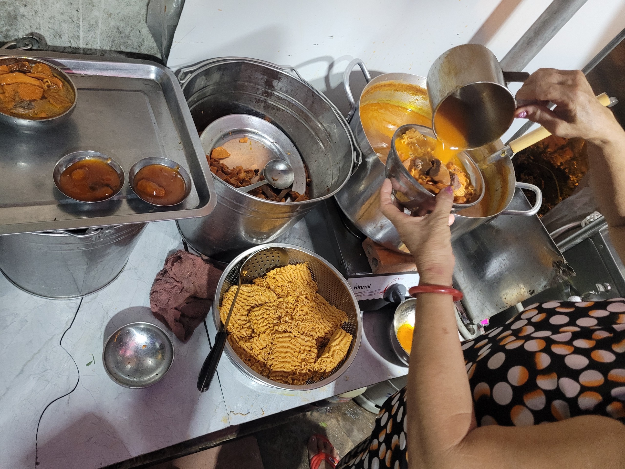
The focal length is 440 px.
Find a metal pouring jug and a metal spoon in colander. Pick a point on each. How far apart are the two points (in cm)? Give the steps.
Metal pouring jug: at (470, 96), depth: about 70.6 cm
Metal spoon in colander: at (247, 276), depth: about 80.8 cm
Difference across the image: about 47.5 cm
Depth difference = 80.8 - 70.6 = 10.2 cm
Total distance = sqrt(difference across the image^2 + depth difference^2) = sqrt(47.5^2 + 10.2^2) = 48.6 cm
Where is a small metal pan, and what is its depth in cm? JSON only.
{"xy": [399, 321], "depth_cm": 90.0}
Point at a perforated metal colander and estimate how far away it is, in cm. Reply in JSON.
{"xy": [326, 289], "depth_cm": 84.8}
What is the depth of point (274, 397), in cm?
77.4
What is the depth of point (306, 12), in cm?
80.7
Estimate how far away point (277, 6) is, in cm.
77.7
